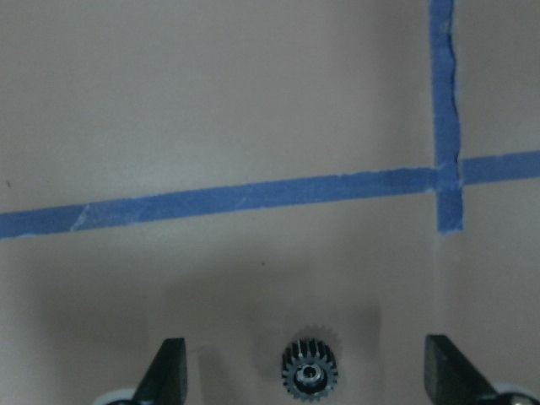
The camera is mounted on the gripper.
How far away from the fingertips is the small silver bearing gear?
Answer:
I estimate 1.4 cm.
